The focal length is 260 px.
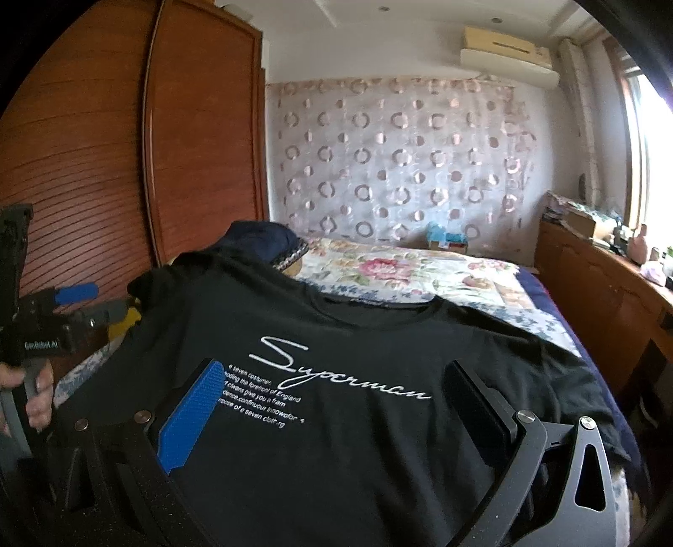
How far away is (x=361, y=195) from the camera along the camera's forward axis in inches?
80.00

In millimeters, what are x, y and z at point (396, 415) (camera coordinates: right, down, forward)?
(54, 114, 205)

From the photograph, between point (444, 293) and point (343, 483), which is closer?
point (343, 483)

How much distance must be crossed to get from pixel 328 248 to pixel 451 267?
678 millimetres

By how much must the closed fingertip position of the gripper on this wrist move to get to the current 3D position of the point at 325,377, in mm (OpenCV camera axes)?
(-11, 56, 125)

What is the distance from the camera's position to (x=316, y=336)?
31.0 centimetres

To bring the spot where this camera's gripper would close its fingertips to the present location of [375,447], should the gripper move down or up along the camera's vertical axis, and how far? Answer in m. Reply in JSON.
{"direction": "down", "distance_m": 0.091}

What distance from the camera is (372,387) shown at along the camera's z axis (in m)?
0.24

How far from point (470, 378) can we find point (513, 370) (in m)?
0.21

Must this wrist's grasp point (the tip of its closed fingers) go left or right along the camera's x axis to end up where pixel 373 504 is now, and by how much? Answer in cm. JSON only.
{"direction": "right", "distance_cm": 2.6}

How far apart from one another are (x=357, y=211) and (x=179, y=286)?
1936 millimetres

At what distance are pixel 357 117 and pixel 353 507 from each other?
7.292 feet

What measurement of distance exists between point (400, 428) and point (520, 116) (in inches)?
91.86

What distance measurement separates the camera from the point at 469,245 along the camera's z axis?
6.229 feet

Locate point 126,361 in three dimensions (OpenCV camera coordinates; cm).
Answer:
(-24.4, 8.8, 22.3)

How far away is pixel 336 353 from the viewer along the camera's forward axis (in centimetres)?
28.7

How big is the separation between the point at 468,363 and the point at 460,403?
198 millimetres

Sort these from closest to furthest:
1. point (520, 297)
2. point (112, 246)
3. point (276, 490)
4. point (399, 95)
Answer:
point (276, 490) → point (112, 246) → point (520, 297) → point (399, 95)

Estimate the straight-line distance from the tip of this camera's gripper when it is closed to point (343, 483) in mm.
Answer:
108

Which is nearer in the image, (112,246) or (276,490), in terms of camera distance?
(276,490)

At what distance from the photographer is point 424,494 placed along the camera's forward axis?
0.430 feet

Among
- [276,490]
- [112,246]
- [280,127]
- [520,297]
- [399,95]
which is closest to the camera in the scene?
[276,490]

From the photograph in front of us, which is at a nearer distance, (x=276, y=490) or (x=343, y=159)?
(x=276, y=490)

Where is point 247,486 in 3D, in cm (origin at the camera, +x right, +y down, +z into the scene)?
(-6.4, 14.7, 14.1)

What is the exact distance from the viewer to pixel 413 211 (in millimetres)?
1964

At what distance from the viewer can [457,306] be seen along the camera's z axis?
351 millimetres

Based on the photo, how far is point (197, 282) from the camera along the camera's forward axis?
31.3cm
